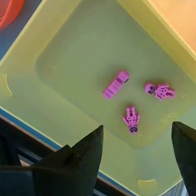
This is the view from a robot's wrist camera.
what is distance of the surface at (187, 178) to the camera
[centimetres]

about 8.1 centimetres

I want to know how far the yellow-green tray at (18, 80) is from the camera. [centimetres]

about 17.4 centimetres

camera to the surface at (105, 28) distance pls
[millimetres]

about 180 millimetres

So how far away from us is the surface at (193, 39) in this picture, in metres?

about 0.176 metres

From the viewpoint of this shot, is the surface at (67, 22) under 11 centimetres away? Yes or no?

no

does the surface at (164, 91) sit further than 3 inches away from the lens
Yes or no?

yes

